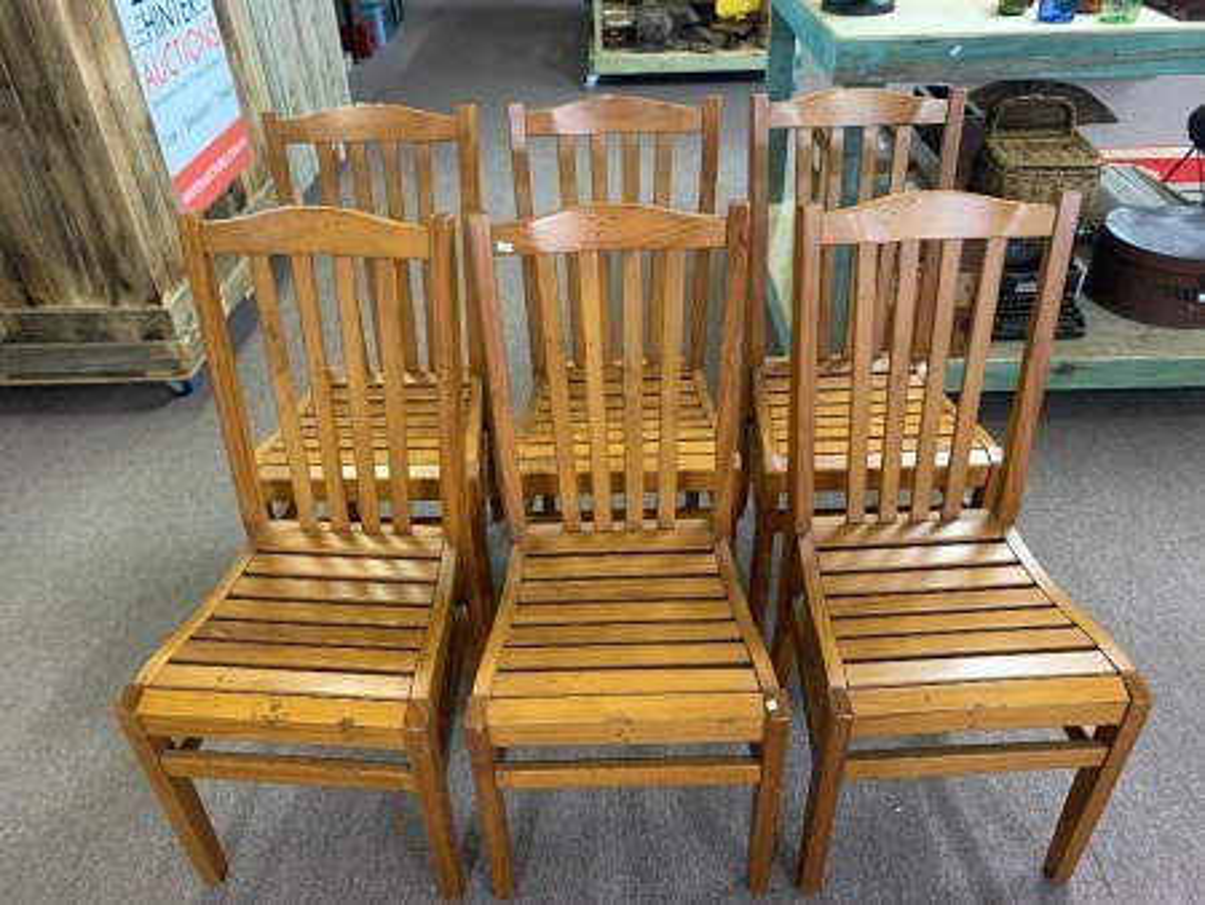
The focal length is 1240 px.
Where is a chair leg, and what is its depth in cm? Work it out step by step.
Location: (491, 801)
Edge pixels: (472, 700), (507, 898)
Size in pixels = √((507 − 472)² + (898 − 700)²) = 201 px
Real size ≈ 32.2 cm
Depth = focal length × real size / size in pixels = 1240 × 32.2 / 201 = 198.6 cm
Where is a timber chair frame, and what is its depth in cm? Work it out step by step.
Location: (946, 563)
Edge pixels: (903, 199), (1059, 879)
Size in pixels = √((1059 − 903)² + (879 − 199)²) = 698 px
Real size ≈ 111.4 cm
Depth = focal length × real size / size in pixels = 1240 × 111.4 / 698 = 197.9 cm
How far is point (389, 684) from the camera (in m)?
1.929
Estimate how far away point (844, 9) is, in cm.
282.0
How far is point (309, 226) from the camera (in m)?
1.957
